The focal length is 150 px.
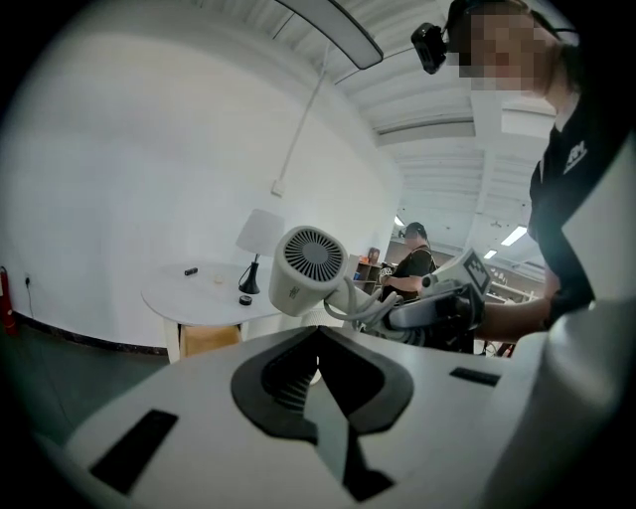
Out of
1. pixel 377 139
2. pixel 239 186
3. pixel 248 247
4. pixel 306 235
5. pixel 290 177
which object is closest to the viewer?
pixel 306 235

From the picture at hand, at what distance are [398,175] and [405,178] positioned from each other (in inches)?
13.46

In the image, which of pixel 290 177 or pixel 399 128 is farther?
pixel 399 128

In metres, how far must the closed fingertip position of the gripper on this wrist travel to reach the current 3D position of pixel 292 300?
0.047

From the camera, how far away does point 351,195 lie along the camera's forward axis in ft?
4.864

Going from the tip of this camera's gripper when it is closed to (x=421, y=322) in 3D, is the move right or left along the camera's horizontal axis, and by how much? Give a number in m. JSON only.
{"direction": "right", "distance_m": 0.105}

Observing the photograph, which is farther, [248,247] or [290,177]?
[290,177]

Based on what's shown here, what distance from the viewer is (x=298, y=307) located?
0.153 metres

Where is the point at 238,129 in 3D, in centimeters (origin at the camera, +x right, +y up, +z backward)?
(-49.6, 78.2, -71.6)

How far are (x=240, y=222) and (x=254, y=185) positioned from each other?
25.8 cm

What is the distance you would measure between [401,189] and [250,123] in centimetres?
249.4

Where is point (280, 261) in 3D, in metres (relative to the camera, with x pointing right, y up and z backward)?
(-0.029, -0.007, -0.120)

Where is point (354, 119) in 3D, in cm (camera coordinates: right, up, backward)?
(40.4, 145.4, -127.5)

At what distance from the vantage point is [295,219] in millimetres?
1140

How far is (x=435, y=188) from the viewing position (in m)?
2.247

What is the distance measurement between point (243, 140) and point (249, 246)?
74.8 cm

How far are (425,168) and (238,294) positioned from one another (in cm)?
285.7

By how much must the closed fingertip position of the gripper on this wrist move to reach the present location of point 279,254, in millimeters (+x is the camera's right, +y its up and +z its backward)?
(-39, 53, -13)

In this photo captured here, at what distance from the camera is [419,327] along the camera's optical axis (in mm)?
137

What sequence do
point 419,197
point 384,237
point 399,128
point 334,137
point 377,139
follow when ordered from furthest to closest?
point 419,197 > point 384,237 > point 377,139 > point 399,128 > point 334,137

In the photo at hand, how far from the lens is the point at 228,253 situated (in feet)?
2.892

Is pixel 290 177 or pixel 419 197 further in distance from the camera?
pixel 419 197

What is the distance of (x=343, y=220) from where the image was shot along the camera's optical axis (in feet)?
4.884

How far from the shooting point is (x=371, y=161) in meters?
1.595

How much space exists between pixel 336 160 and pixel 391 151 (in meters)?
1.242

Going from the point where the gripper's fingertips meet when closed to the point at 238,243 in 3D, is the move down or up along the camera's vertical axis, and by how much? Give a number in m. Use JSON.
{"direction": "up", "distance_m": 0.098}

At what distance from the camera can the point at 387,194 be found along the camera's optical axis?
77.83 inches
